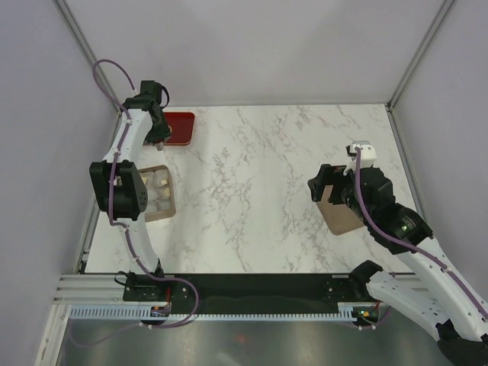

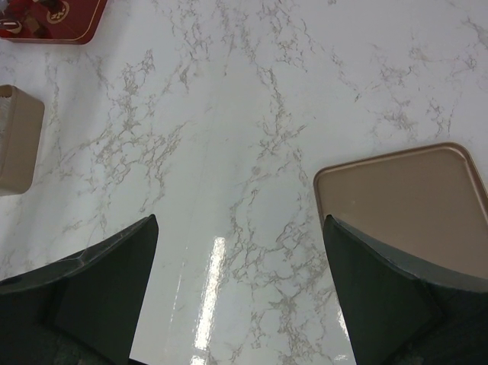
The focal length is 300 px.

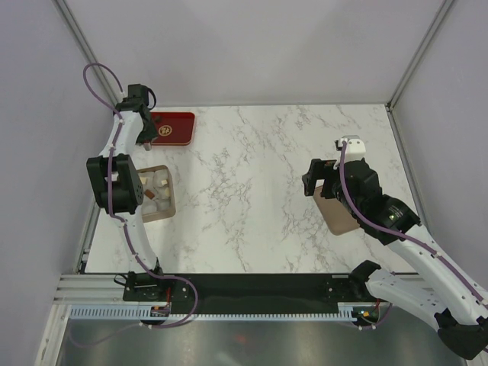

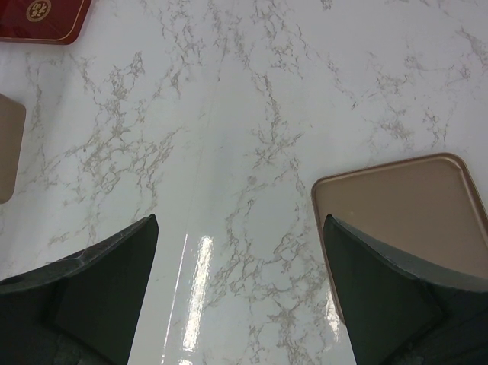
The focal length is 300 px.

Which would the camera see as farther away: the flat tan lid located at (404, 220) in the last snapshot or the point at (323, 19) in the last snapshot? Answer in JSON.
{"result": "point at (323, 19) in the last snapshot"}
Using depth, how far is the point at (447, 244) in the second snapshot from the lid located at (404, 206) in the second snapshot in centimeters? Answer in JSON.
{"result_cm": 6.1}
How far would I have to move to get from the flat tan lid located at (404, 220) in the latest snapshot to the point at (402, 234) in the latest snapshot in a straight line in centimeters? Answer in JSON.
{"result_cm": 1.7}
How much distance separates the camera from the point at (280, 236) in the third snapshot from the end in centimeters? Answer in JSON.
{"result_cm": 38.9}
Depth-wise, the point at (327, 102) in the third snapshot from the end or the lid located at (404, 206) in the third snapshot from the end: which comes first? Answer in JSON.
{"result": "lid located at (404, 206) in the third snapshot from the end"}
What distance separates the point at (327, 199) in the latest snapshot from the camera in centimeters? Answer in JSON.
{"result_cm": 38.2}
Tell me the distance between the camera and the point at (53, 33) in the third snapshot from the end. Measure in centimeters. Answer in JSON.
{"result_cm": 59.7}
